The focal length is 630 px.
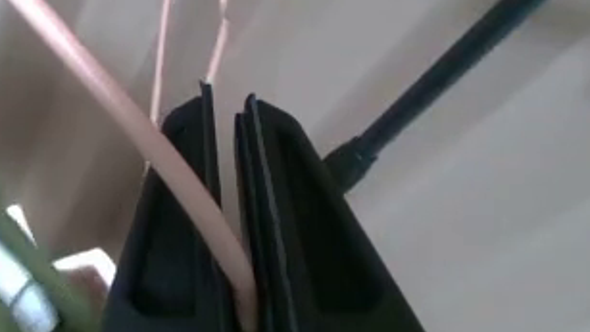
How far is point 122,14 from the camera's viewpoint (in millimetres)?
727

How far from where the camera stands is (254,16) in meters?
0.702

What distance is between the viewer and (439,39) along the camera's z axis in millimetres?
697

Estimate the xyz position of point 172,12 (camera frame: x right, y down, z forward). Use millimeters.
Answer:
(-143, -180, 713)

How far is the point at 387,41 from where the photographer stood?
28.12 inches

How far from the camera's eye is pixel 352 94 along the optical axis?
0.769 metres

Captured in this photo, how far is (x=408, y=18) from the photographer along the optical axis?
689 millimetres

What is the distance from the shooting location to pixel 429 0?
67.0 centimetres

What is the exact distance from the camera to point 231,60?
0.755 meters

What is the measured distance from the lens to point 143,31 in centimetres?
74.0
